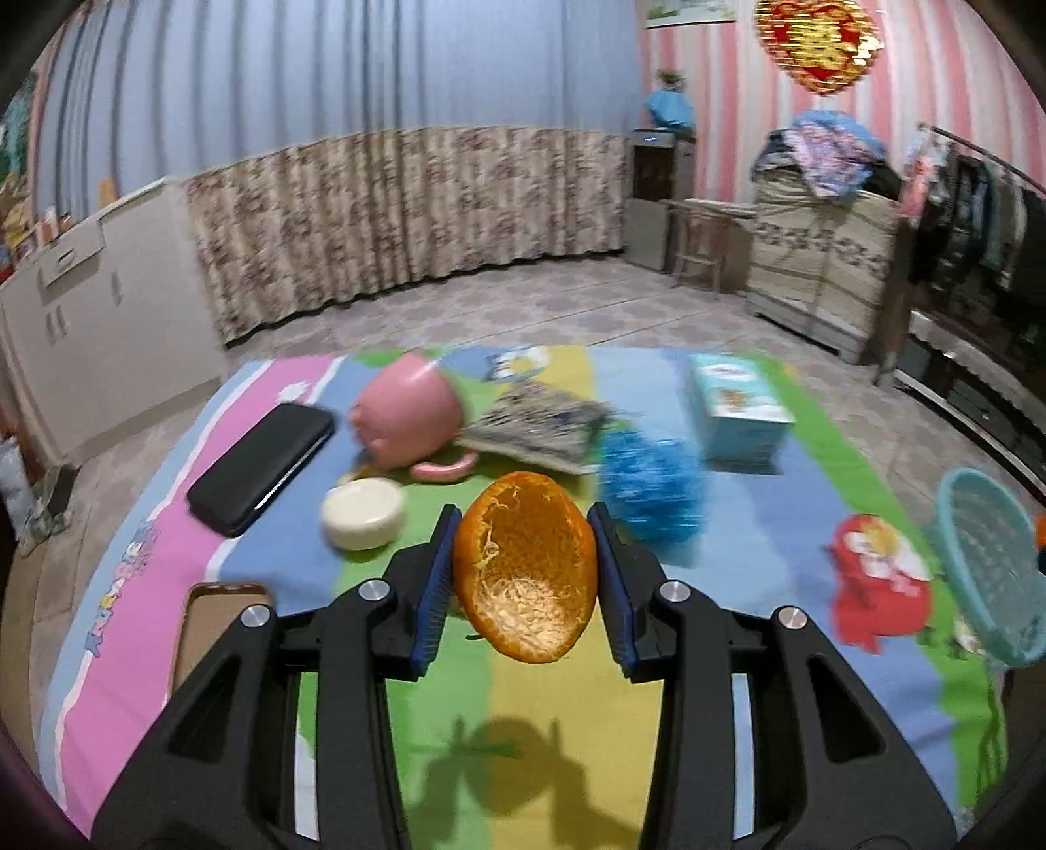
(1) Let's figure out how wide the toppled pink mug is.
A) 81 millimeters B) 37 millimeters C) 55 millimeters
Solution: A)
(2) Tell which is farther away: the black case or the white round disc.
A) the white round disc B) the black case
Solution: B)
(3) For my depth test, please say which of the patterned packet and the colourful cartoon play mat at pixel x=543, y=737 is the farther object.
A) the colourful cartoon play mat B) the patterned packet
Solution: B)
